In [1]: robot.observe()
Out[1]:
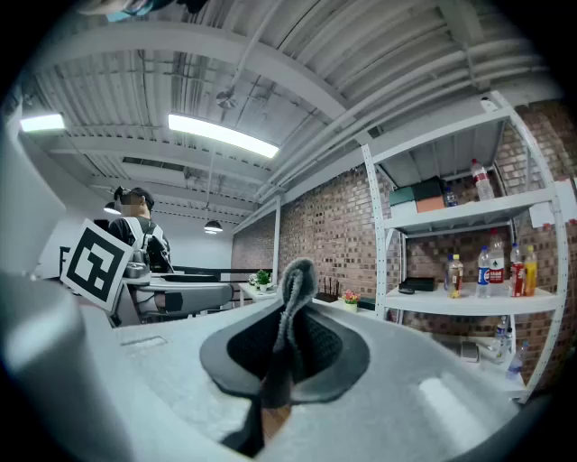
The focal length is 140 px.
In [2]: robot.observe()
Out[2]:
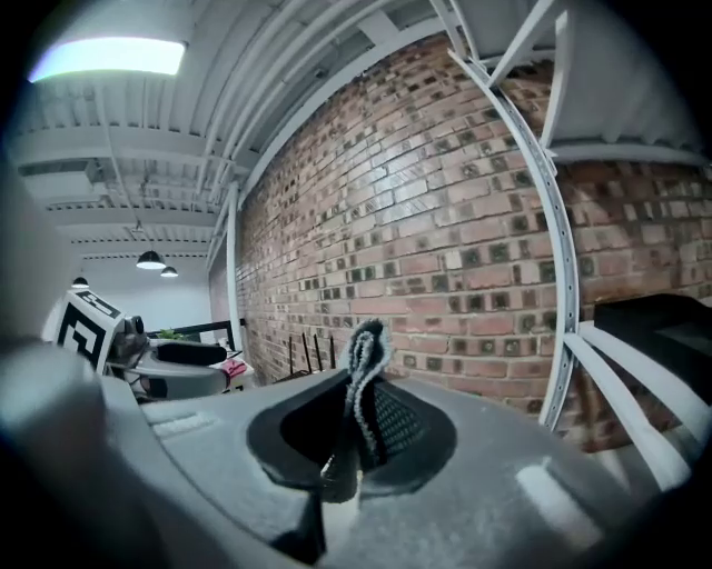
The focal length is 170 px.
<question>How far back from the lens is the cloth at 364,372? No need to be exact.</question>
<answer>Approximately 0.1 metres</answer>
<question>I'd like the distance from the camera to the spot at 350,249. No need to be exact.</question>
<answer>Approximately 0.7 metres</answer>
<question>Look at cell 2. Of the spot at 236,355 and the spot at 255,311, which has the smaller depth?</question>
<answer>The spot at 236,355</answer>
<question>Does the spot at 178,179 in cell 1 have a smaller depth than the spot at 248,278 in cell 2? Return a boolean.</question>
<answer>False</answer>
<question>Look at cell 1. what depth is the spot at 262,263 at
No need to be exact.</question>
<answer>Approximately 3.5 metres</answer>
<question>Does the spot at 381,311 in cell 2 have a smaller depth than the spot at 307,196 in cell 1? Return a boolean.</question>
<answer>True</answer>
